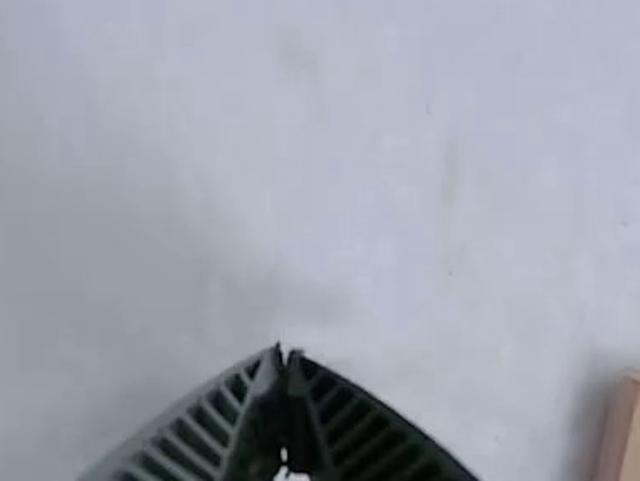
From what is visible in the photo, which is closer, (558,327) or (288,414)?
(288,414)

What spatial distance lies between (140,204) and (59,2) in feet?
0.126

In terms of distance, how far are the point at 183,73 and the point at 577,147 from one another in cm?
7.3

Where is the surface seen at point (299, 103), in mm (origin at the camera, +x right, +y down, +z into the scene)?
(-4, -25, 139)

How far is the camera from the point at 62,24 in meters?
0.135

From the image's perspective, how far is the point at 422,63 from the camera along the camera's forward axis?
139 millimetres

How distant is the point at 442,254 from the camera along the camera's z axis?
0.141 meters

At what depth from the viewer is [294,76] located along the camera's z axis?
13.8 cm

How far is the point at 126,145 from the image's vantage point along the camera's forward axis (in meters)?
0.137

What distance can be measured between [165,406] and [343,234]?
1.77 inches

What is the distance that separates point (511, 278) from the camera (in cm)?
14.2

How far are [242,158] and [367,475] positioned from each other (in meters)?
0.063

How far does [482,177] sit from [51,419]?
0.091m

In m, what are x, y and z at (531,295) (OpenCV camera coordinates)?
(0.039, 0.010, 0.143)

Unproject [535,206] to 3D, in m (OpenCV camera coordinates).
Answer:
(0.040, -0.006, 0.142)

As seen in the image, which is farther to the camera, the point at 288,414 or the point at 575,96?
the point at 575,96

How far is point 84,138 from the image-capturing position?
13.7cm

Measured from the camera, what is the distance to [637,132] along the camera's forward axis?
5.60 inches

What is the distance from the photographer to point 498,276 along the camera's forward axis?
14.2 cm

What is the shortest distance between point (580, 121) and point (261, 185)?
60 millimetres
